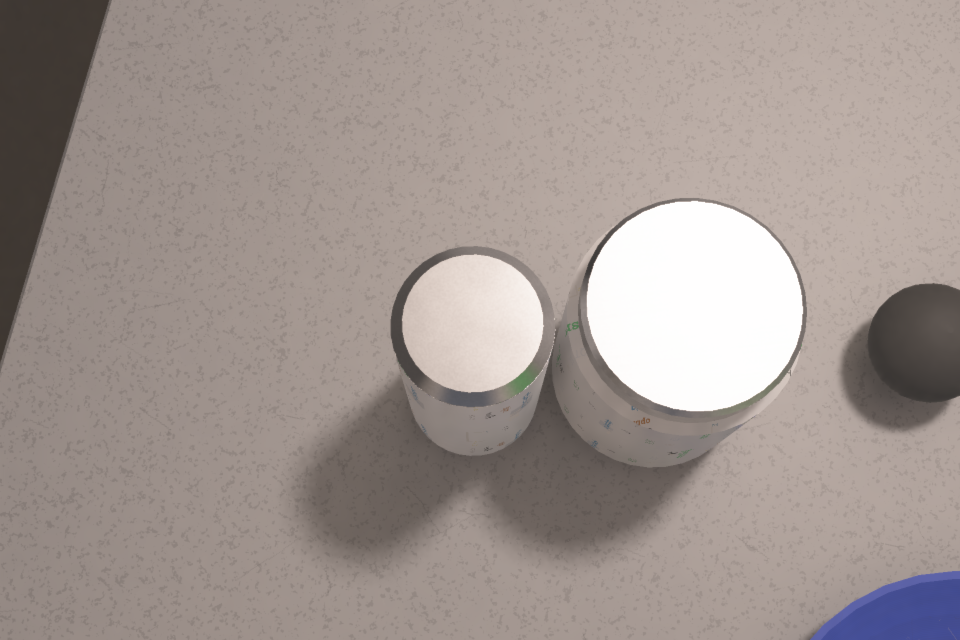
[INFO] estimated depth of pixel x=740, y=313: 43.7 cm
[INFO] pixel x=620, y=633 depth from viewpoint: 53.1 cm
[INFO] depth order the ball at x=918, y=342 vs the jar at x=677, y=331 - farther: the ball
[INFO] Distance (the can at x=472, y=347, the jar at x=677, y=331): 6.9 cm
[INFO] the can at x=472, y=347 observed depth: 42.0 cm
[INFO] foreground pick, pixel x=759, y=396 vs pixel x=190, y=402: pixel x=759, y=396
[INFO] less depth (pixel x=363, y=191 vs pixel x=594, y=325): pixel x=594, y=325
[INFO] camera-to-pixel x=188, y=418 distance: 54.9 cm
